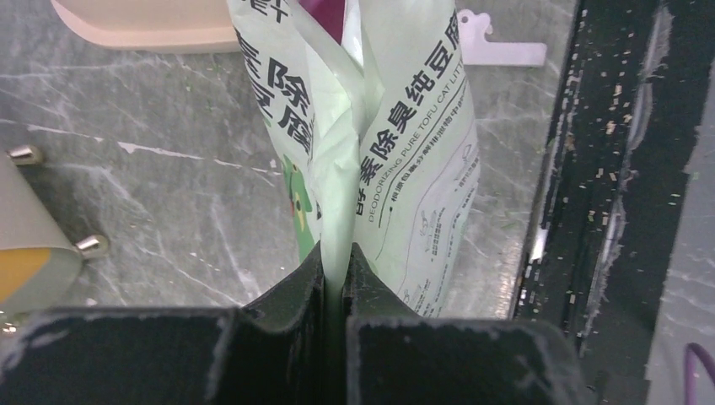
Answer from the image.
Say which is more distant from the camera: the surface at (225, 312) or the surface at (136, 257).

the surface at (136, 257)

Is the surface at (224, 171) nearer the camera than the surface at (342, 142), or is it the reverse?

the surface at (342, 142)

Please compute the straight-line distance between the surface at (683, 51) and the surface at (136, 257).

0.563 metres

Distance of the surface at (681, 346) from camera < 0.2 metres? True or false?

false

